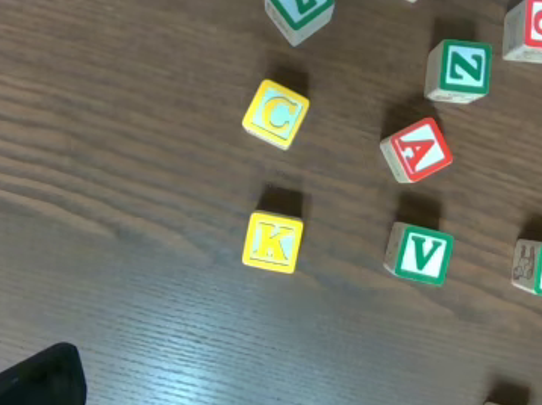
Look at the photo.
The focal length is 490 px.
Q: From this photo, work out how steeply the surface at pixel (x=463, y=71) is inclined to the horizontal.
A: about 1 deg
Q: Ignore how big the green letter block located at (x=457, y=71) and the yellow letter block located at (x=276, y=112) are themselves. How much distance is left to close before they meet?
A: about 0.07 meters
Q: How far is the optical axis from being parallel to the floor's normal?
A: about 2 deg
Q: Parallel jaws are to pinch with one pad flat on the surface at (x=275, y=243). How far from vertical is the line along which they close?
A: about 1 deg
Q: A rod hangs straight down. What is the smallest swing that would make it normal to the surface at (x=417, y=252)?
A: about 1 deg
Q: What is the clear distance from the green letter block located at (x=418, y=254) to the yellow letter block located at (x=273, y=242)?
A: about 0.05 meters
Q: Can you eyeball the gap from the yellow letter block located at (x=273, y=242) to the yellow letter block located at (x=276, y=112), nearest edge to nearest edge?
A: about 0.04 meters
